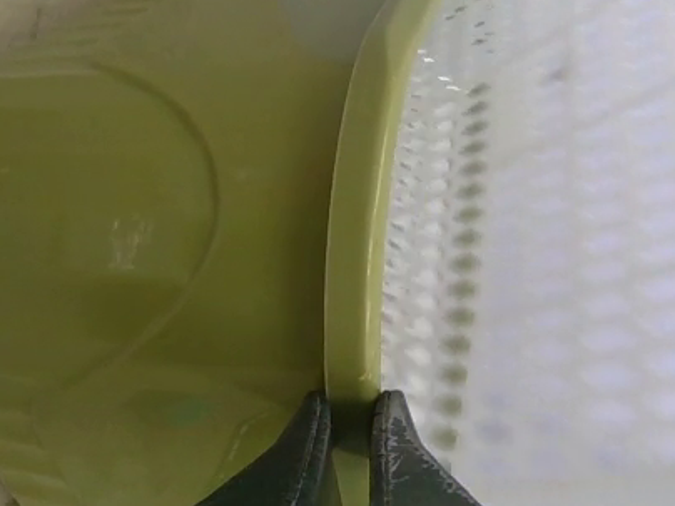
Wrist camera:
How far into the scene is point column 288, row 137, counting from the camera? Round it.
Roughly 15 cm from the viewpoint.
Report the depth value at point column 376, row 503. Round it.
About 8 cm.
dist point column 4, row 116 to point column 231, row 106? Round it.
roughly 7 cm
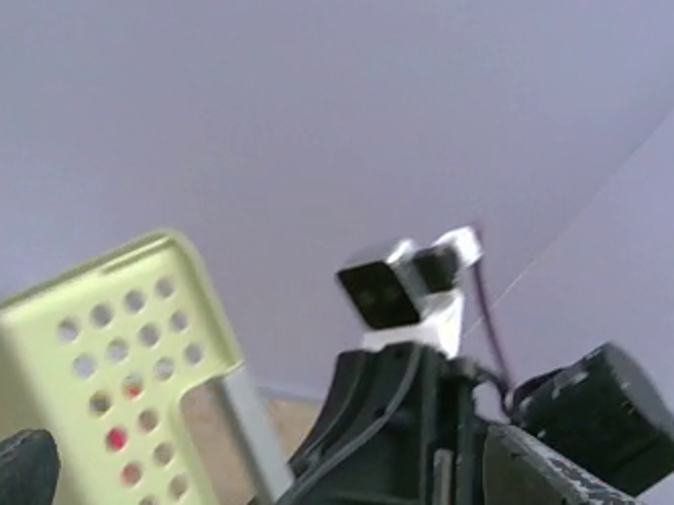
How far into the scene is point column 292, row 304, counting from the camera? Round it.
Roughly 102 cm from the viewpoint.
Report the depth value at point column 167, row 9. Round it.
About 72 cm.
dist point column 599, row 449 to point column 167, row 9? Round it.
roughly 54 cm
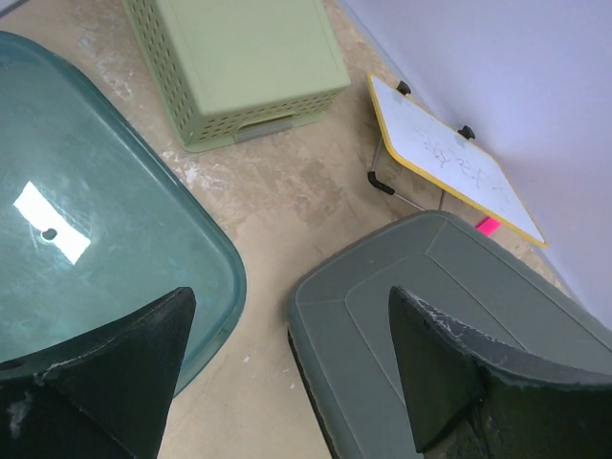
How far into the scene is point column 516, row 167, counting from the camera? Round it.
Roughly 65 cm from the viewpoint.
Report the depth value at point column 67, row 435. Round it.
About 7 cm.
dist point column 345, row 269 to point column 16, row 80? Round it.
roughly 38 cm
